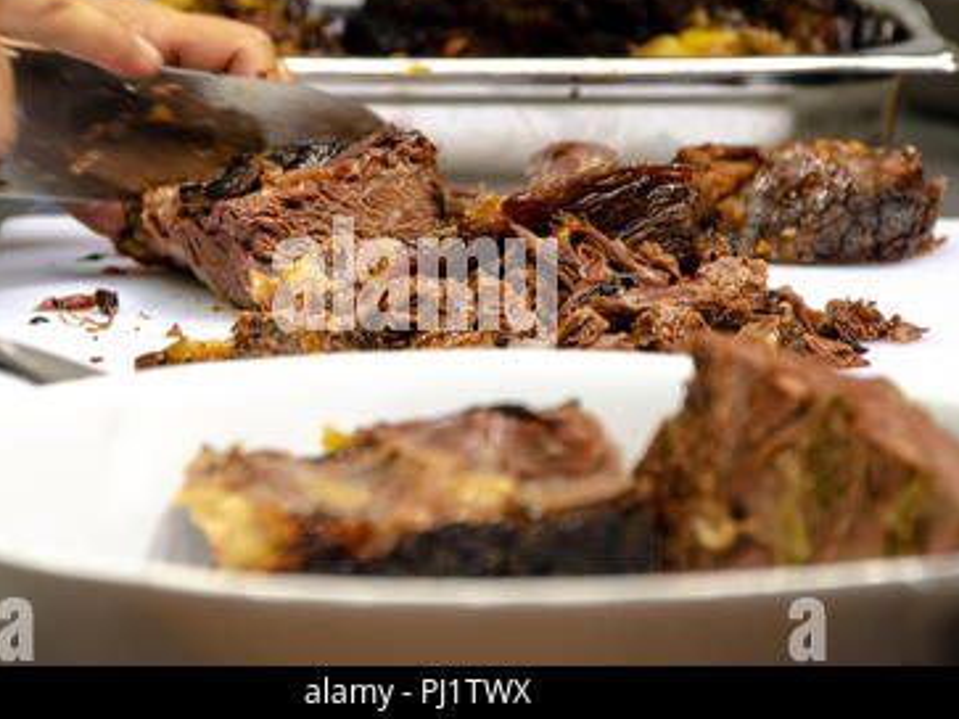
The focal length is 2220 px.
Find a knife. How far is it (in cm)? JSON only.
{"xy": [151, 128], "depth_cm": 102.2}
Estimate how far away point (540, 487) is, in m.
0.616
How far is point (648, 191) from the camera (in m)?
0.918
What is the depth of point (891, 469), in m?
0.599
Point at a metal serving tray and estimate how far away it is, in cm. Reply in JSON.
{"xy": [638, 91], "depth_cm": 118.0}
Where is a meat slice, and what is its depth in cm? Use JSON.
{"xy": [426, 500], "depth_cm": 61.2}
